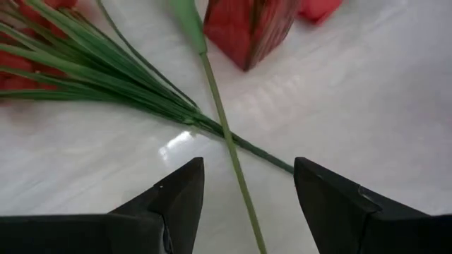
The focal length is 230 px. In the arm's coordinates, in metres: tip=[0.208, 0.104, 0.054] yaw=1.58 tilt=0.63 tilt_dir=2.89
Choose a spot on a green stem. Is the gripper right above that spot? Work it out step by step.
Green stem: at (214, 88)
Where the gripper would land: (227, 176)
Offset right in the image ≈ -0.011 m
Offset up in the image ≈ 0.067 m
Image right, in the arm's axes = (cos(yaw), sin(yaw)) = (cos(1.58), sin(1.58)) = (-0.009, 1.000)
Image up, in the arm's axes = (-sin(yaw), cos(yaw)) = (-1.000, -0.009)
Move = offset right × image right + offset up × image up = -0.011 × (-0.009, 1.000) + 0.067 × (-1.000, -0.009) = (-0.067, -0.012) m
Target = tip + move = (0.208, 0.104) + (-0.067, -0.012) = (0.141, 0.092) m
Length of the move = √((-0.067)² + (-0.012)²) = 0.068 m
Lined up (within 0.02 m)? 0.068 ≥ 0.02, so no
